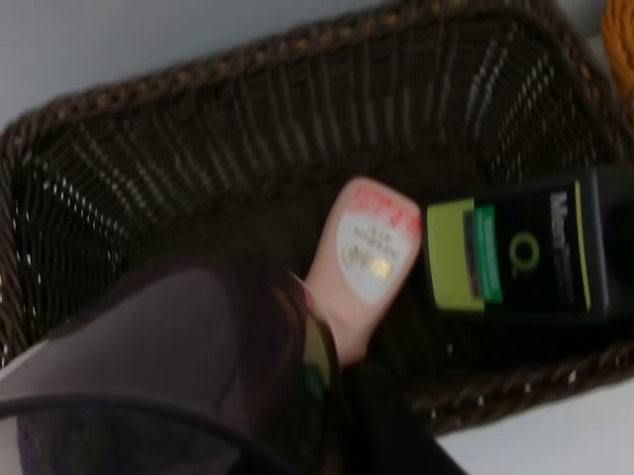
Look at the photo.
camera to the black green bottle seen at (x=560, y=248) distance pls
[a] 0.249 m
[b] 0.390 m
[a]
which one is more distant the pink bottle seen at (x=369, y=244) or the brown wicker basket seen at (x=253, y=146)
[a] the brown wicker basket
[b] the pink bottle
[a]
